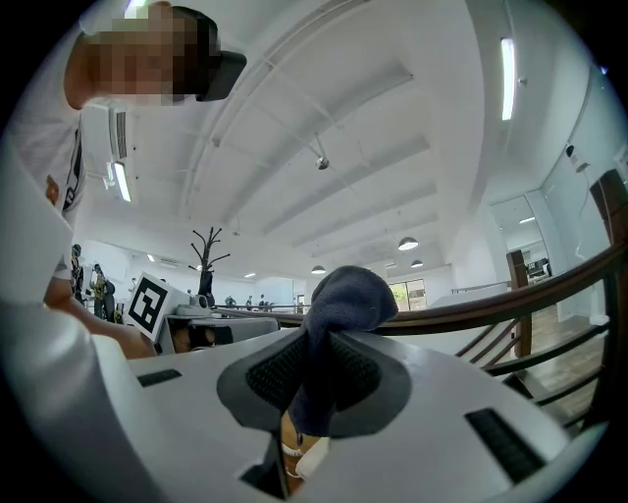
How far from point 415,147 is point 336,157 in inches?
82.57

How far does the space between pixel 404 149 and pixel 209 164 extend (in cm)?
473.0

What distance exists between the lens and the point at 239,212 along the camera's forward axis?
15.033ft

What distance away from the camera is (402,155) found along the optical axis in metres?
3.088

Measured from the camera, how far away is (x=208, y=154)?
2.447 meters

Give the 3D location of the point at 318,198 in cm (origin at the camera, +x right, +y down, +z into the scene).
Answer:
(6.5, -170.8, 441.8)

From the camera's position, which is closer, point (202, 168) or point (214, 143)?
point (214, 143)

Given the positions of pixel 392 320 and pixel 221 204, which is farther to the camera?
pixel 221 204

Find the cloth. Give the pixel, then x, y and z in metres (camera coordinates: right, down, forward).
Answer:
(346,292), at (0.023, 0.029, 0.110)

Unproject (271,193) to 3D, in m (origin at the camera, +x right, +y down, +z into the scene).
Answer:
(-1.311, -1.788, 4.056)

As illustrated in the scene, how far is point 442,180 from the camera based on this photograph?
10.927 ft

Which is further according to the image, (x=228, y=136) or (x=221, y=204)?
(x=221, y=204)

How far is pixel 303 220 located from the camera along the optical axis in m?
5.297

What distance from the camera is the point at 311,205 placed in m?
4.607

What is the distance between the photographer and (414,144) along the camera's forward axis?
281.4cm

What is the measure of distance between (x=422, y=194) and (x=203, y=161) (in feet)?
20.626

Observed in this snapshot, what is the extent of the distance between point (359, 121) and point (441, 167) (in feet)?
8.402

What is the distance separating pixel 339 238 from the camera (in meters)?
6.334
